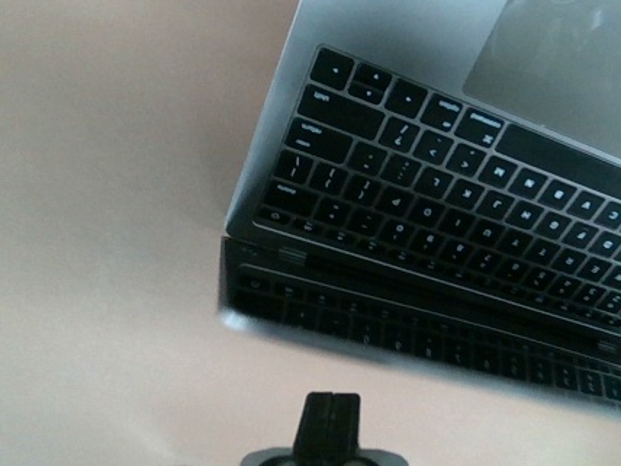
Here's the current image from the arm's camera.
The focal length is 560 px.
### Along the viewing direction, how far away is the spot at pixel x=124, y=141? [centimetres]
29 cm

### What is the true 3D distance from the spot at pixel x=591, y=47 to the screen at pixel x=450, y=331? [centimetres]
17 cm

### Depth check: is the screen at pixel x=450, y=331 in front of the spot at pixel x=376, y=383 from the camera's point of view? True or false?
true

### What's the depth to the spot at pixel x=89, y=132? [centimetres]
29 cm

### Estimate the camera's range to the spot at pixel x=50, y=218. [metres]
0.32 m

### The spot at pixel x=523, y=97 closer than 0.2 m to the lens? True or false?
false

